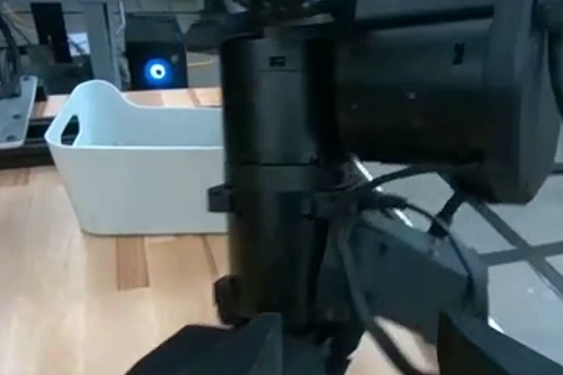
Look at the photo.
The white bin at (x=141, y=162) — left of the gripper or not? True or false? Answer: true
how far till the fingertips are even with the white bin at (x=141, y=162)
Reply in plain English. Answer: To be level with the white bin at (x=141, y=162), the gripper must still advance 11 in.
